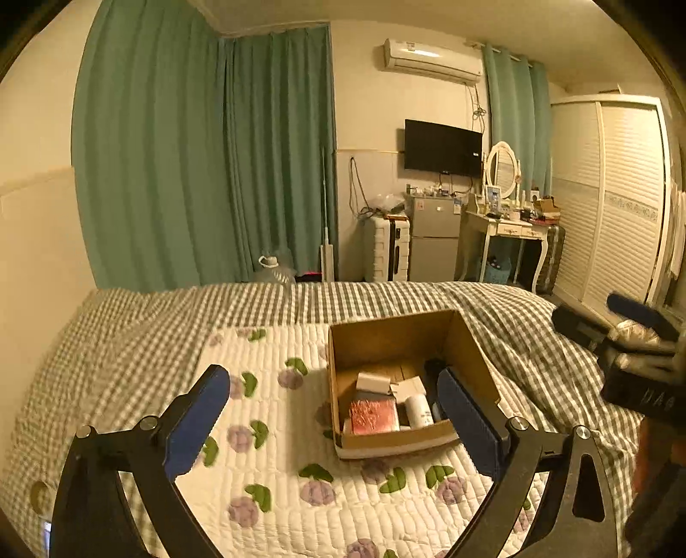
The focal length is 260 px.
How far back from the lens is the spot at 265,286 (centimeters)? It's about 70.2 cm away.
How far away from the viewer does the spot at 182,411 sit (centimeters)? It's about 7.0 cm away.
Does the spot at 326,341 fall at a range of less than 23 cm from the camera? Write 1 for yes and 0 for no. 0
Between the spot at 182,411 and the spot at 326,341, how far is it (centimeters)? Estimated: 45.9 cm.
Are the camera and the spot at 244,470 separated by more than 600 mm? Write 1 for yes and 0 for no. 0
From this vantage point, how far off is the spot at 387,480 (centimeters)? Around 29.4 cm.
